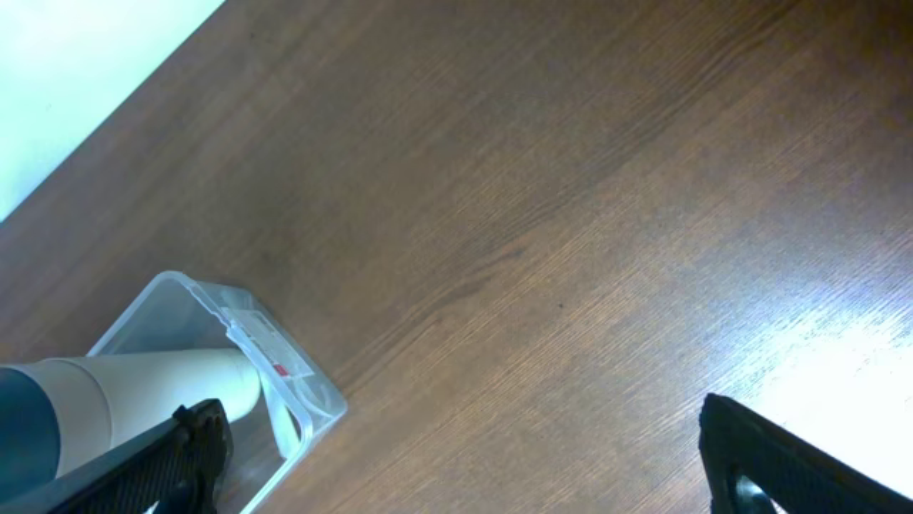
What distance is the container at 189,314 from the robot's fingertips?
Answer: 409 mm.
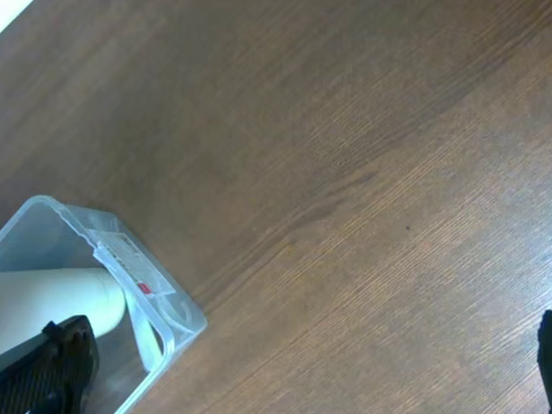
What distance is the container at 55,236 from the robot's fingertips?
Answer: 409 mm.
